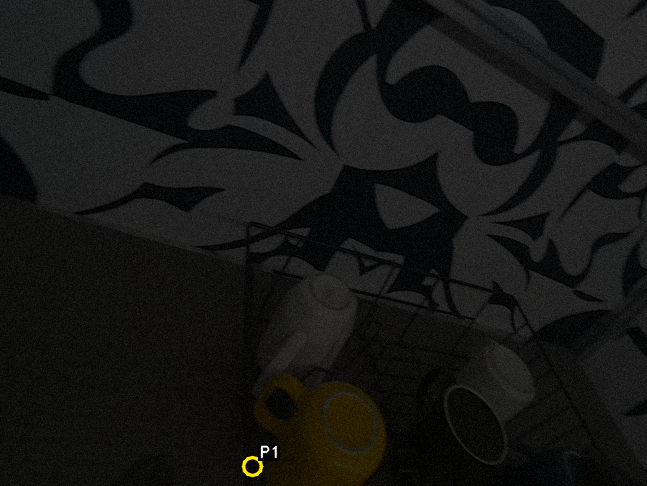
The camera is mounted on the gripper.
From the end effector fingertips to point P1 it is 23.4 centimeters.
